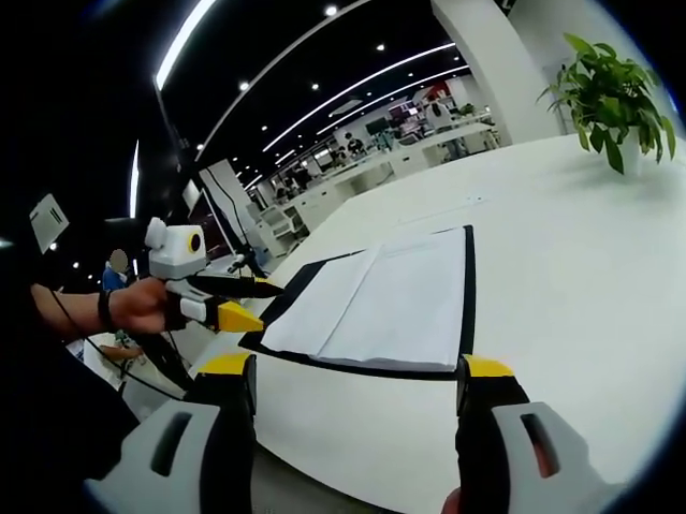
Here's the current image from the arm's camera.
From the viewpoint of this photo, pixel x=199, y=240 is 25.7 cm away.
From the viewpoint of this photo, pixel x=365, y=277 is 42.8 cm away.
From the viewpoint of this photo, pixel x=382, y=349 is 25.1 cm away.
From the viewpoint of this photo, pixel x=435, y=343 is 21.8 cm away.
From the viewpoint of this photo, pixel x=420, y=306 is 28.3 cm away.
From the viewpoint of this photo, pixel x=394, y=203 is 78.3 cm away.
